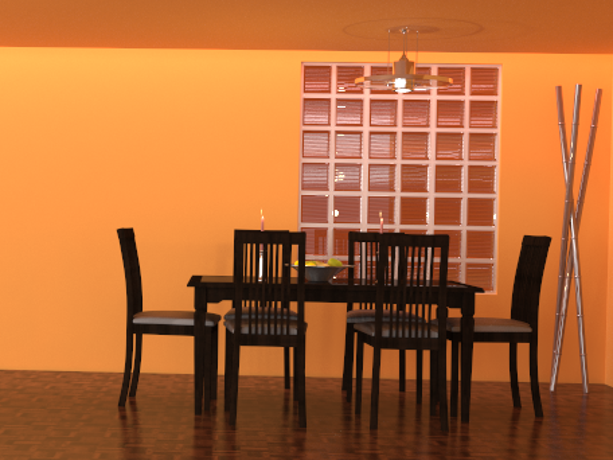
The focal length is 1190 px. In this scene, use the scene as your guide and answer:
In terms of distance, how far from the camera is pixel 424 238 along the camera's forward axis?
4.89 metres

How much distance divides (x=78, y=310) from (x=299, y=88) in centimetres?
171

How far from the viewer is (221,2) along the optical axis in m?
4.78

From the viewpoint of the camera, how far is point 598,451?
4617mm

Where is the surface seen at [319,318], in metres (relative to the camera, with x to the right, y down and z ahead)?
(0.07, 0.48, 6.55)

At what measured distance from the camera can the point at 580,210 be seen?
6.39 meters

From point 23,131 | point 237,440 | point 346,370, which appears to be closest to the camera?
point 237,440

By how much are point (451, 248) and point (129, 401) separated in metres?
2.10

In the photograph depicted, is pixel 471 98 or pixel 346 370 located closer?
pixel 346 370

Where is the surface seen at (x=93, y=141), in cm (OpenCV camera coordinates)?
(-116, -48, 645)

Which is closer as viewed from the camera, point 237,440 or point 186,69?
point 237,440

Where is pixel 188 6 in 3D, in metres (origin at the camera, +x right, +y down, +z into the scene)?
(-0.48, -0.92, 4.87)

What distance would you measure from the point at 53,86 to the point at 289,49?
136 centimetres

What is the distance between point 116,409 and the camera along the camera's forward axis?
518 cm

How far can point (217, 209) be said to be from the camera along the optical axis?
6504 mm

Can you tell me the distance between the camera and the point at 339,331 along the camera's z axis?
6.56 m

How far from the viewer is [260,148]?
6519mm

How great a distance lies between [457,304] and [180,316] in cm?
120

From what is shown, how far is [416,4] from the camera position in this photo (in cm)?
485

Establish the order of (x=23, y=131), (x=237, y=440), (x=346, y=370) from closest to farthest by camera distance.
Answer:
(x=237, y=440), (x=346, y=370), (x=23, y=131)

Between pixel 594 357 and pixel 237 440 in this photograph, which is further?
pixel 594 357

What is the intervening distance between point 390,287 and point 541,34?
4.85ft

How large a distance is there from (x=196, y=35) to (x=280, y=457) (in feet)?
7.42
